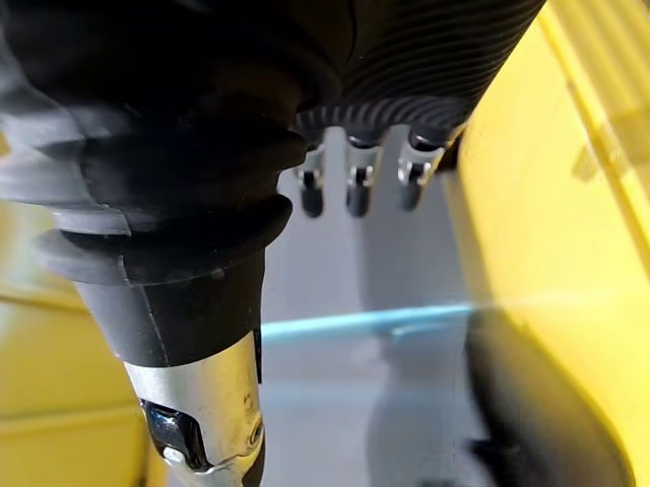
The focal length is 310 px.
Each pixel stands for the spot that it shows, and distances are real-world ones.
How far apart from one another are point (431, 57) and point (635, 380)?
205mm

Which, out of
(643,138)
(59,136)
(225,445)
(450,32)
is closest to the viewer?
(59,136)

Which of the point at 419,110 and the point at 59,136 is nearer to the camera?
the point at 59,136

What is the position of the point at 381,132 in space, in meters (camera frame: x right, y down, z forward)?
(0.027, -0.052, 0.128)

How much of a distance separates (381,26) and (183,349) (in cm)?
8.1

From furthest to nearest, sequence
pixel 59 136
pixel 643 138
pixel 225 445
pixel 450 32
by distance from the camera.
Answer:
pixel 643 138
pixel 225 445
pixel 450 32
pixel 59 136

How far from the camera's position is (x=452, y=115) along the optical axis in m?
0.100

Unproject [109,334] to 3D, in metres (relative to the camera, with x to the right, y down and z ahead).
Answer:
(-0.046, 0.018, 0.068)

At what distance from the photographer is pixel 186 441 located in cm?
8.5

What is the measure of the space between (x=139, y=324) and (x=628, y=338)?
9.03 inches

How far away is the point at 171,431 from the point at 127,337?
0.034 metres

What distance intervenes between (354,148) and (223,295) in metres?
0.115

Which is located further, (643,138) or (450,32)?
(643,138)

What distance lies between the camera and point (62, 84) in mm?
40

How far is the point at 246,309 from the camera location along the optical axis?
0.073 meters

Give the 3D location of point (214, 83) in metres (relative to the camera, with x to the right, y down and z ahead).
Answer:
(-0.016, -0.027, 0.047)

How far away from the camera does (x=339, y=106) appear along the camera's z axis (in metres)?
0.085

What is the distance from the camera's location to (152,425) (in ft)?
0.276

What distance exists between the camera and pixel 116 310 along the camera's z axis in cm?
6.3

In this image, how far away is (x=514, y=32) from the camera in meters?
0.071

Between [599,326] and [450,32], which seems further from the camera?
[599,326]

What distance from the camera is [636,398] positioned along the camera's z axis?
0.161m

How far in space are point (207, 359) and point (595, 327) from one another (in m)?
0.233
